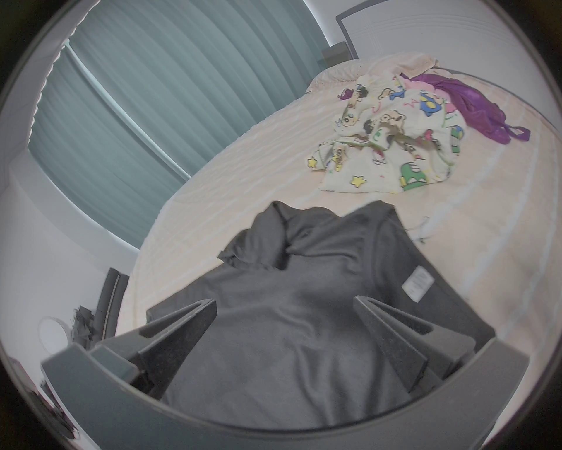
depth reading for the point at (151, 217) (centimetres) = 154.7
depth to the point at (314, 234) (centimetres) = 18.3
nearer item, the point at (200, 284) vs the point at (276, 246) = point at (276, 246)
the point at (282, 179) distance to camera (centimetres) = 33.3
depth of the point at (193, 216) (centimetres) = 52.5
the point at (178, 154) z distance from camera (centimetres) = 119.3
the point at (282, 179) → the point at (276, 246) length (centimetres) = 18.6
